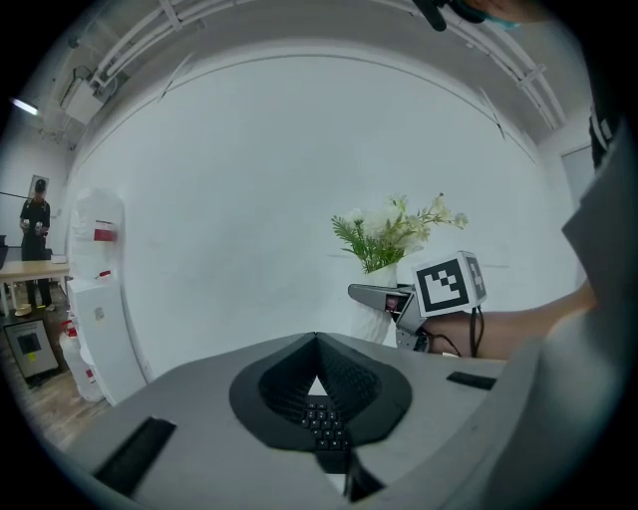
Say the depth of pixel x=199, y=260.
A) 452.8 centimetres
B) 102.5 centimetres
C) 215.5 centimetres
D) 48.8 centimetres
D
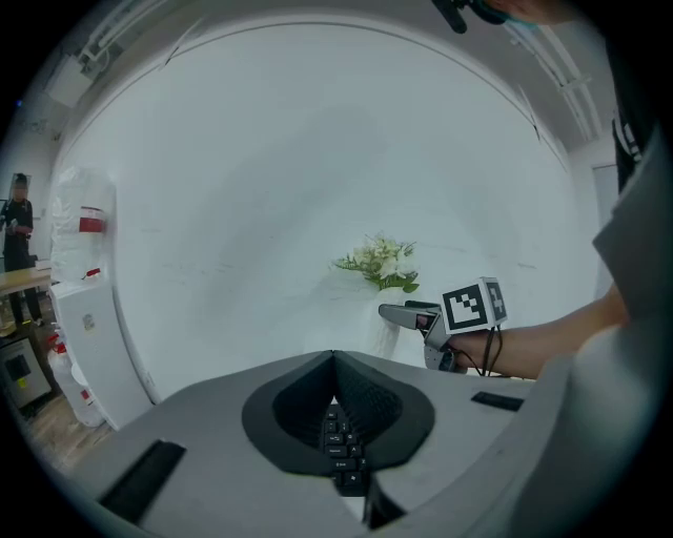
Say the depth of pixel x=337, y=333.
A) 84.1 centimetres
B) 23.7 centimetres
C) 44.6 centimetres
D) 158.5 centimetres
C
